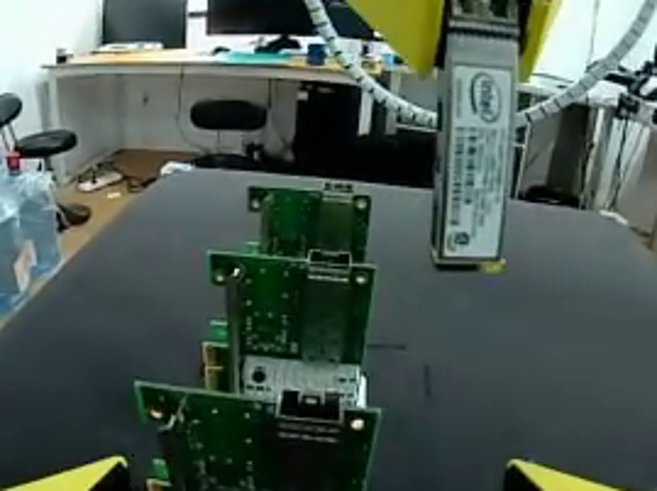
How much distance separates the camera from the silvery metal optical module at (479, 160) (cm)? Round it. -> That's 9 centimetres.
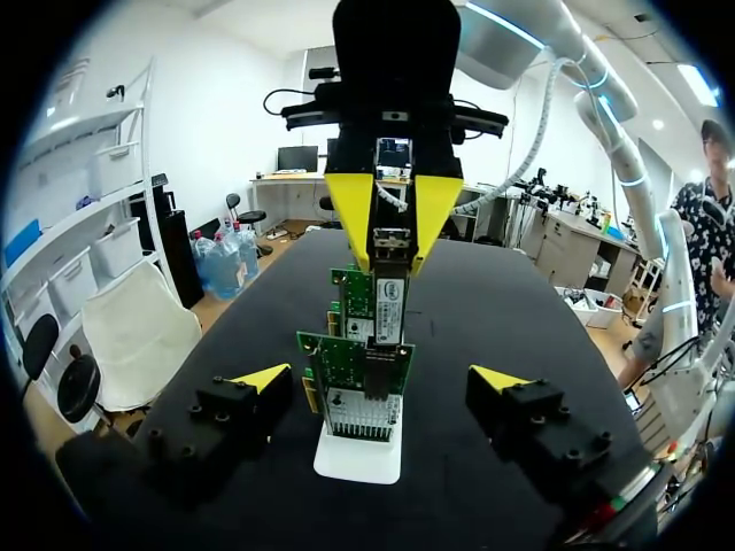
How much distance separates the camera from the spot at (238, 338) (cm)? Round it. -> That's 31 centimetres.
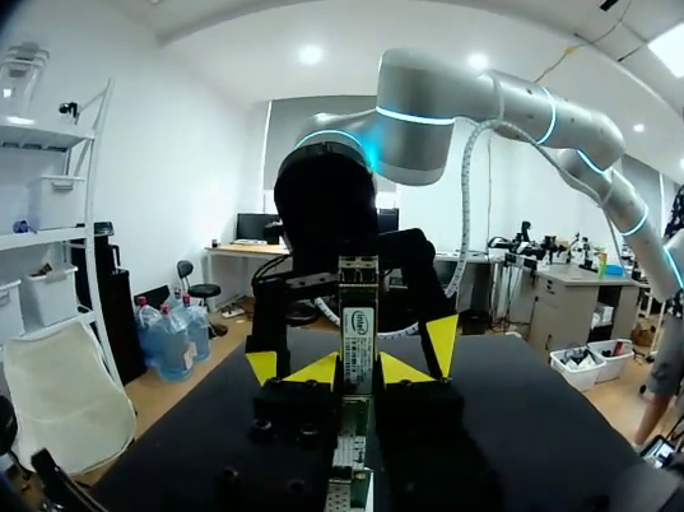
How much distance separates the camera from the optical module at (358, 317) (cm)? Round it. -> That's 10 centimetres.
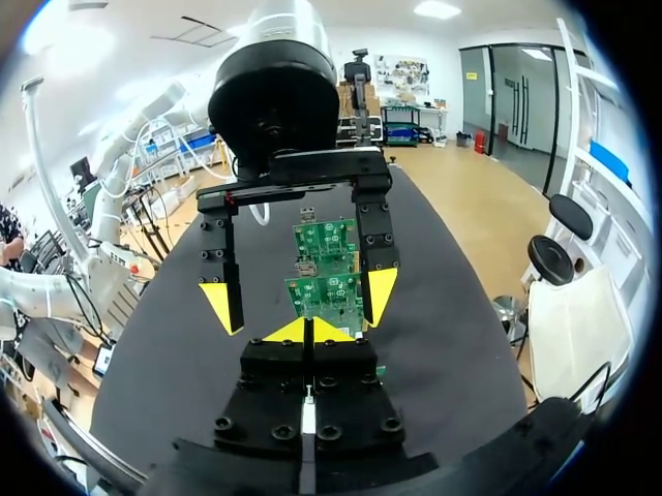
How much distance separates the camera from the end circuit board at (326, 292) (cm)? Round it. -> That's 18 centimetres.
